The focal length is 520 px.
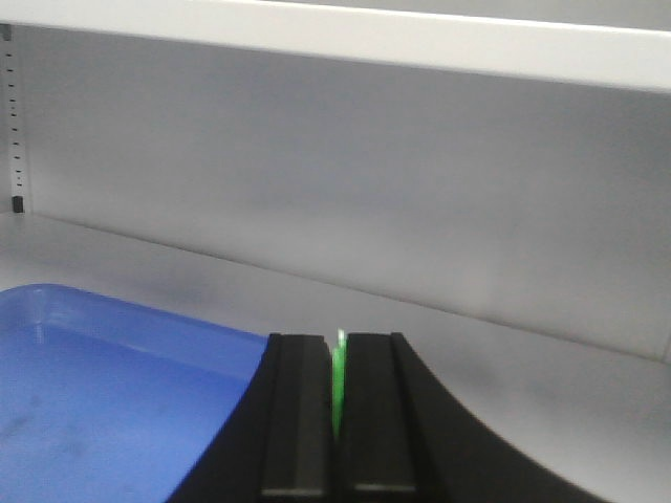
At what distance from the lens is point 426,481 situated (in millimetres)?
68

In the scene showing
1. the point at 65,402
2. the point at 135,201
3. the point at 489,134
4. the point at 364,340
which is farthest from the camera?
the point at 135,201

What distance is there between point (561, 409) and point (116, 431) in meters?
0.337

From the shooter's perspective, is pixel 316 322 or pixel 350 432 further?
pixel 316 322

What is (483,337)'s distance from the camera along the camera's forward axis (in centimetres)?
52.3

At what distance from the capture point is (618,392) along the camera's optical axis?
45.4 centimetres

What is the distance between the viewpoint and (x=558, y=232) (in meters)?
0.518

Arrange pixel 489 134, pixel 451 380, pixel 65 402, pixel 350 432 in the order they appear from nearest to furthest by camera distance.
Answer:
pixel 350 432, pixel 65 402, pixel 451 380, pixel 489 134

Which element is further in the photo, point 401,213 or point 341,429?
point 401,213

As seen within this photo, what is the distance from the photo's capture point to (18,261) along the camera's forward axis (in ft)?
1.929

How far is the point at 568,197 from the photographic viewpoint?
507mm

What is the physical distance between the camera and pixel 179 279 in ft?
1.913

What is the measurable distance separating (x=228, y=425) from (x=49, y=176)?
74.4 cm

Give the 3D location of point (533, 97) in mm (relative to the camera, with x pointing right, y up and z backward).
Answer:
(187, 130, -494)

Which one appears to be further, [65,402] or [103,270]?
[103,270]

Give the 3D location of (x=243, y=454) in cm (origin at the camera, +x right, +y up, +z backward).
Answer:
(-1.3, -3.1, -7.2)

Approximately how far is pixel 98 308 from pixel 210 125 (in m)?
0.260

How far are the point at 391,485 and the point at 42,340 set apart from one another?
1.482 ft

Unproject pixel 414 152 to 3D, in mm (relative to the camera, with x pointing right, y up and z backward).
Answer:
(83, 87, -545)

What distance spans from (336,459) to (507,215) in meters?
0.492

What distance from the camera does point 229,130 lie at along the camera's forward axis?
1.999 feet

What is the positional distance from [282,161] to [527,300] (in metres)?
0.308

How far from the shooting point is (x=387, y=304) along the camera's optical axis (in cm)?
57.3
